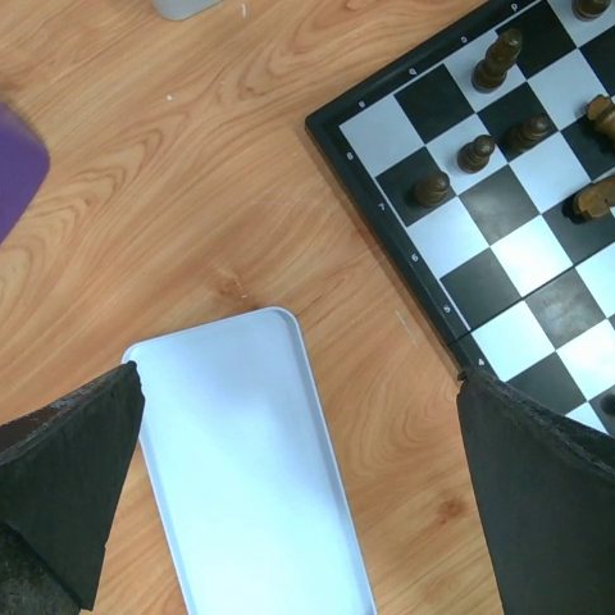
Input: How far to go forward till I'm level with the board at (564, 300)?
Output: 4.2 in more.
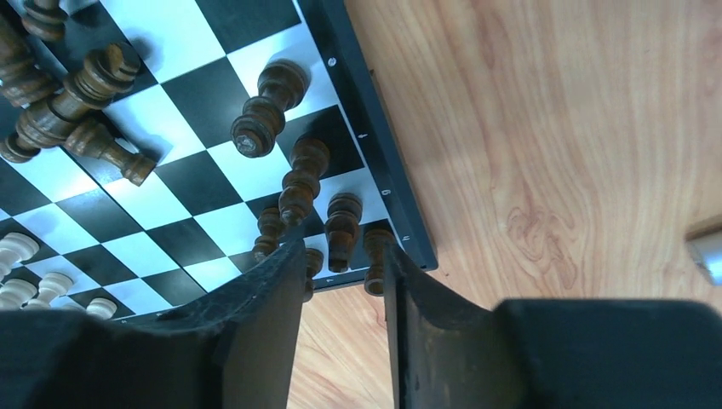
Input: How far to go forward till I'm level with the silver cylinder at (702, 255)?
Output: 0.7 in more.
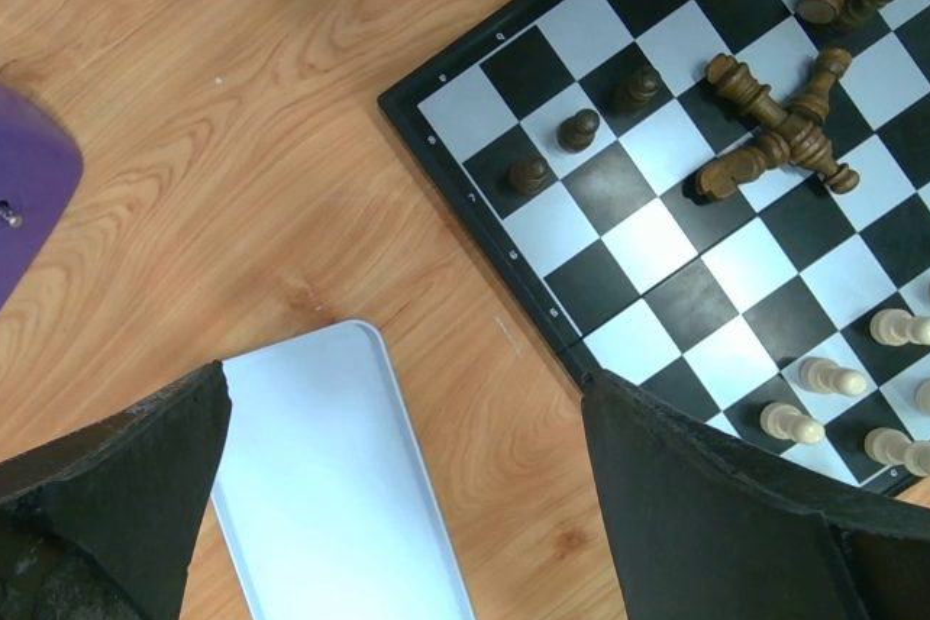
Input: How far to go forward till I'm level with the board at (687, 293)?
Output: 4.0 in more.
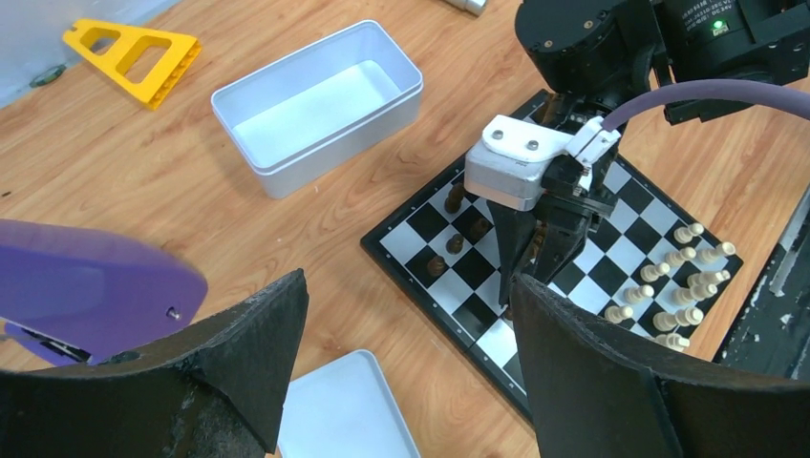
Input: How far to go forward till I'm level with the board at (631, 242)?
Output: 7.0 in more.
